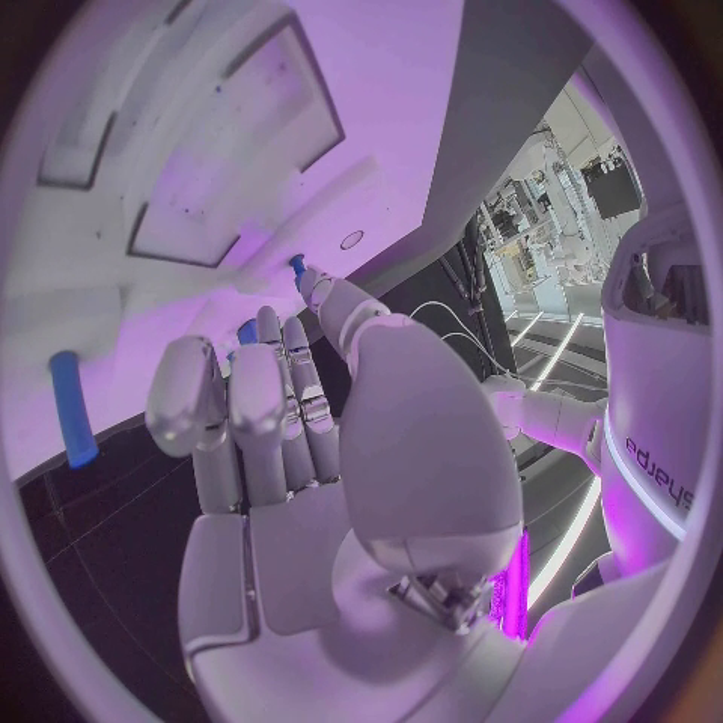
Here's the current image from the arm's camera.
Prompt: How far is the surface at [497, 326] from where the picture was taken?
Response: About 1194 mm

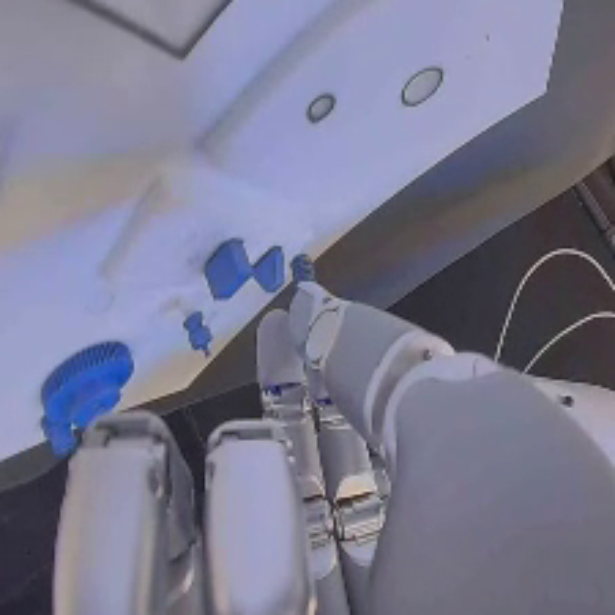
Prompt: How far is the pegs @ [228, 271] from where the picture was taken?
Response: About 199 mm

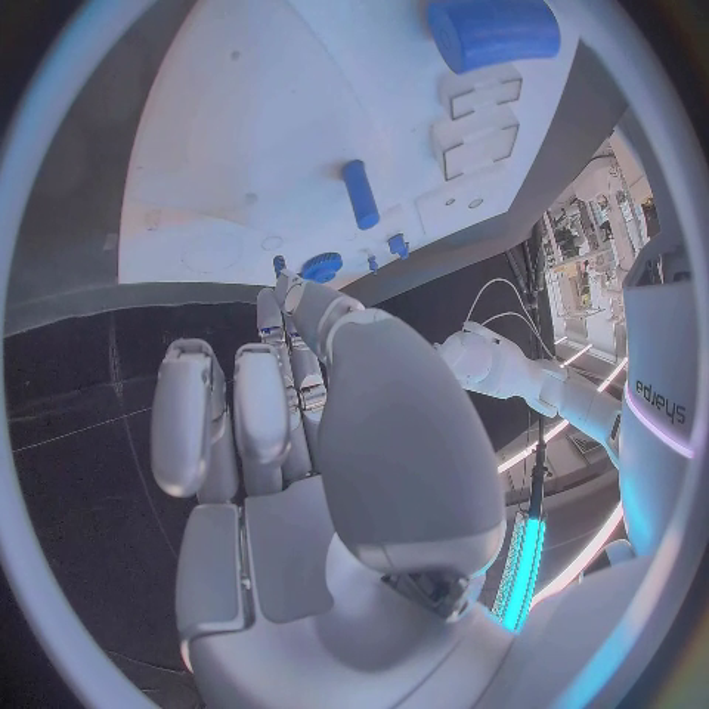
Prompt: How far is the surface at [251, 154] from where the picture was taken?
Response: About 90 mm

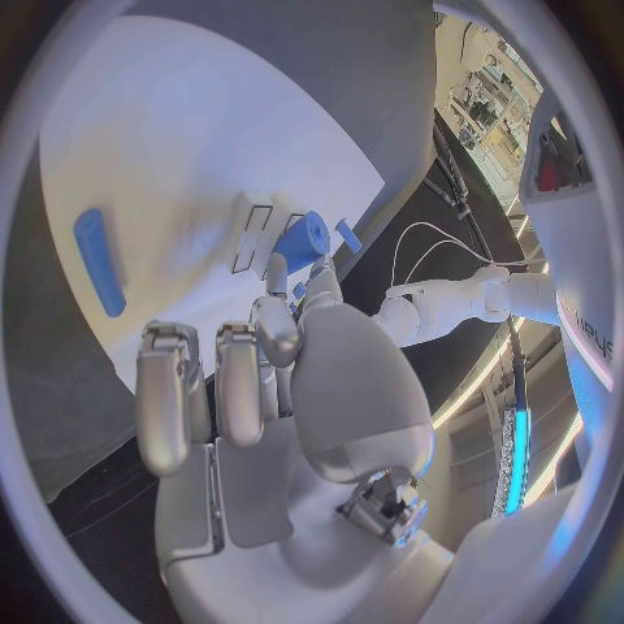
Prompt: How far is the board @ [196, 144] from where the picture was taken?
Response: About 60 mm

